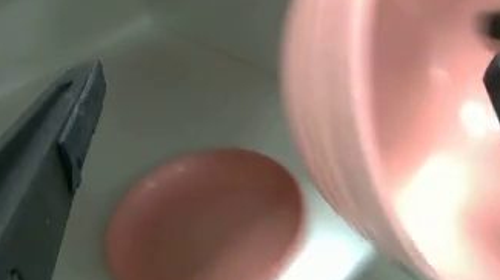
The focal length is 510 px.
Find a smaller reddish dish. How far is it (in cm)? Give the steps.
Pixel: (202, 223)
Endpoints: (105, 230), (305, 230)
Span in the image = 305 − 105 = 200 px
Actual span ≈ 17.2 cm
Distance from the camera = focal length × actual span ÷ span in the image = 510 × 17.2 ÷ 200 = 43.9 cm
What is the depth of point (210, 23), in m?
0.651
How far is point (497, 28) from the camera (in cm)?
23.4
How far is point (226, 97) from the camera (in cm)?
61.9
